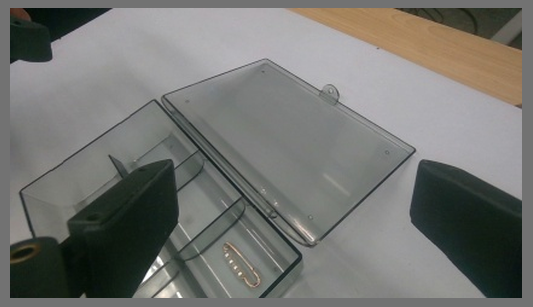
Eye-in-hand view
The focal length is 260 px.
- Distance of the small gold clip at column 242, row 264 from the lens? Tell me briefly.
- Somewhere near 18.7cm.
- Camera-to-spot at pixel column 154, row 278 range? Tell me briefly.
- 19.1cm, roughly.
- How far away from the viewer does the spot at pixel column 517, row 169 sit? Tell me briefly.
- About 19.1cm from the camera.
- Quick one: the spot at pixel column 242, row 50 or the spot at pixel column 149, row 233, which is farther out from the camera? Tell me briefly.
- Looks like the spot at pixel column 242, row 50.
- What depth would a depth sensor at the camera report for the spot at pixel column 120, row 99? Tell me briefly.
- Approximately 30.9cm.
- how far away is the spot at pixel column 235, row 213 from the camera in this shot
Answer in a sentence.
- It's roughly 19.4cm from the lens.
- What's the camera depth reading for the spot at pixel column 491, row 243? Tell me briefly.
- Looks like 6.3cm.
